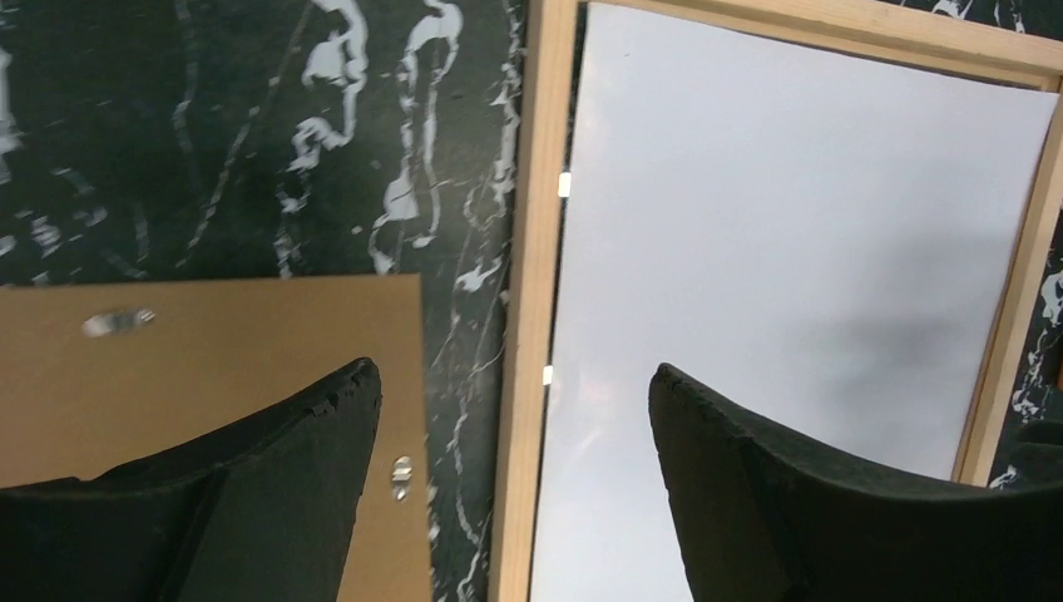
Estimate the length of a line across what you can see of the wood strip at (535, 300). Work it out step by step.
Actual size ≈ 2.0 cm
Edge pixels: (510, 299), (551, 302)
Size in pixels = √((551 - 510)² + (302 - 299)²) = 41 px
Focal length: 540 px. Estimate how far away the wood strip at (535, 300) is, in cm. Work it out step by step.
Distance from the camera = focal length × actual size / size in pixels = 540 × 2.0 / 41 = 26.3 cm
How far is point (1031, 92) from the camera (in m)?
0.32
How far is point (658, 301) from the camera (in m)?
0.28
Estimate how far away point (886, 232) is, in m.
0.32
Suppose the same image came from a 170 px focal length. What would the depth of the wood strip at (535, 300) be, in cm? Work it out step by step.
Distance from the camera = focal length × actual size / size in pixels = 170 × 2.0 / 41 = 8.3 cm
